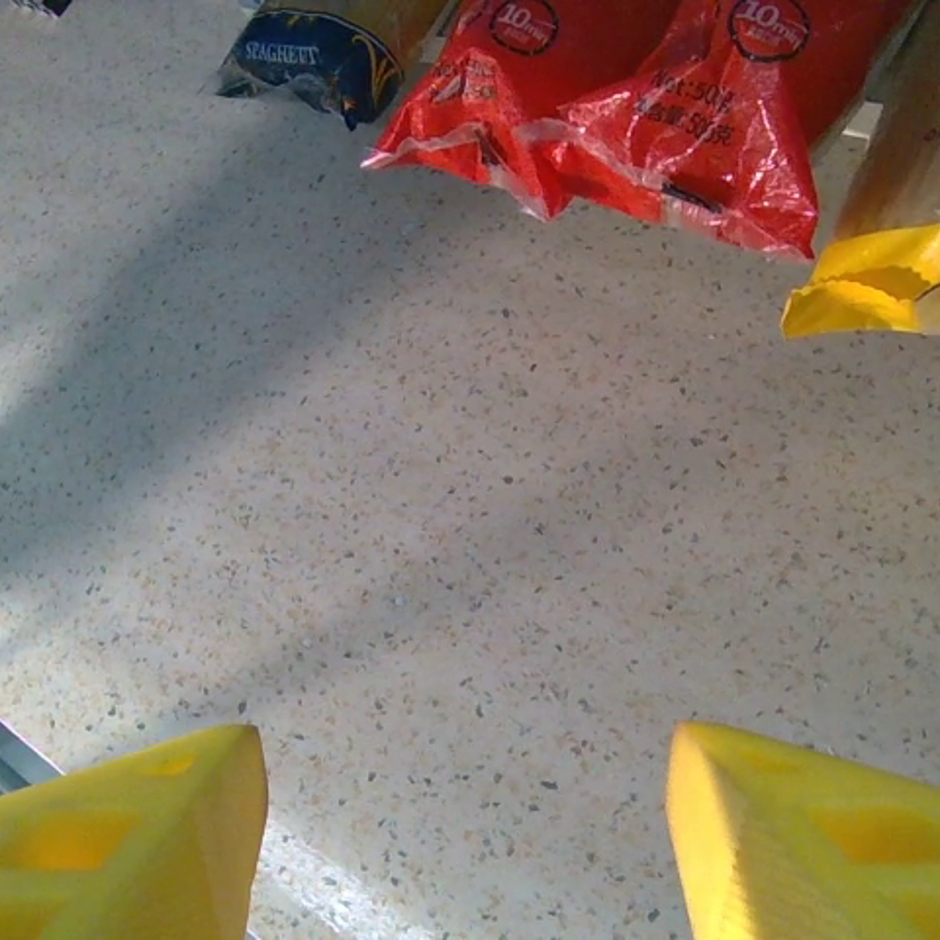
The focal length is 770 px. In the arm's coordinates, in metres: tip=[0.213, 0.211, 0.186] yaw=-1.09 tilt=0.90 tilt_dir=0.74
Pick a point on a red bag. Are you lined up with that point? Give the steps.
Red bag: pixel (517, 59)
Going straight down, the gripper lands at: (632, 783)
Gap right in the image ≈ -0.002 m
Gap up in the image ≈ 0.197 m
Image right, in the arm's axes = (cos(yaw), sin(yaw)) = (cos(-1.09), sin(-1.09)) = (0.462, -0.887)
Image up, in the arm's axes = (-sin(yaw), cos(yaw)) = (0.887, 0.462)
Move = gap right × image right + gap up × image up = -0.002 × (0.462, -0.887) + 0.197 × (0.887, 0.462) = (0.174, 0.093) m
Goal = tip + move = (0.213, 0.211) + (0.174, 0.093) = (0.387, 0.304) m
Length of the move = √(0.174² + 0.093²) = 0.197 m
Lined up (within 0.02 m)? 0.197 ≥ 0.02, so no
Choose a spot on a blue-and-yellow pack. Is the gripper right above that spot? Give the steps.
Blue-and-yellow pack: pixel (343, 53)
Going straight down, the gripper lands at: (632, 783)
Gap right in the image ≈ -0.067 m
Gap up in the image ≈ 0.241 m
Image right, in the arm's axes = (cos(yaw), sin(yaw)) = (cos(-1.09), sin(-1.09)) = (0.462, -0.887)
Image up, in the arm's axes = (-sin(yaw), cos(yaw)) = (0.887, 0.462)
Move = gap right × image right + gap up × image up = -0.067 × (0.462, -0.887) + 0.241 × (0.887, 0.462) = (0.183, 0.171) m
Goal = tip + move = (0.213, 0.211) + (0.183, 0.171) = (0.396, 0.382) m
Length of the move = √(0.183² + 0.171²) = 0.250 m
Lined up (within 0.02 m)? 0.250 ≥ 0.02, so no
